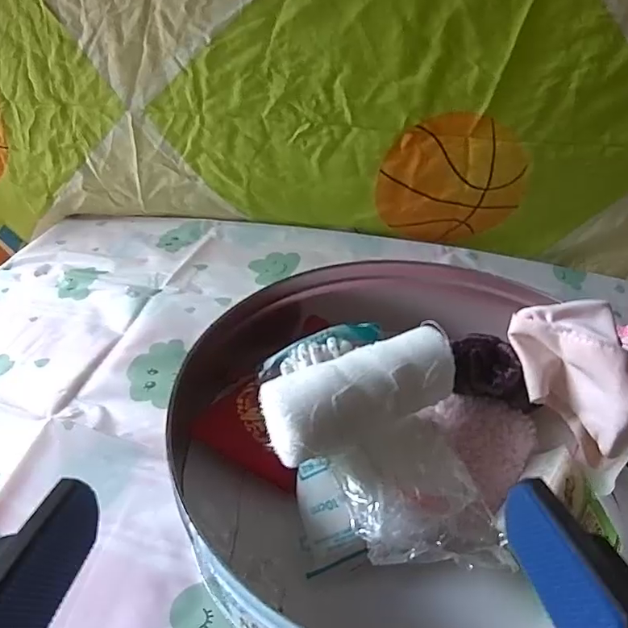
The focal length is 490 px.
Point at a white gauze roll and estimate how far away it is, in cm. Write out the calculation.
Position in the image: (324, 408)
Endpoints: (345, 354), (374, 433)
Apparent size = sqrt((374 - 345)^2 + (433 - 354)^2) = 84 px
Real size: about 3.2 cm
Depth = focal length * real size / apparent size = 490 * 3.2 / 84 = 18.7 cm
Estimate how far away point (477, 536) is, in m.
0.18
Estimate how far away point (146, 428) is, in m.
0.29
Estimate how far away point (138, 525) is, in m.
0.23
